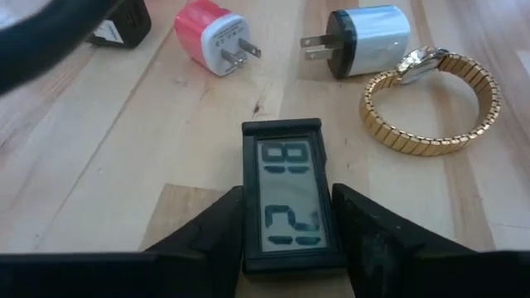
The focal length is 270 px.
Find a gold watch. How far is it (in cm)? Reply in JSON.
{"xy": [429, 58], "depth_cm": 13.0}
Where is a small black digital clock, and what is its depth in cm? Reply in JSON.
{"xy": [291, 238], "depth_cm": 9.1}
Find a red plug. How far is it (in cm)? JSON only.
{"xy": [212, 30], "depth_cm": 13.6}
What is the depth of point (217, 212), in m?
0.08
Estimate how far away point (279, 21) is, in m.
0.19
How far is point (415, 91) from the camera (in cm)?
14.0
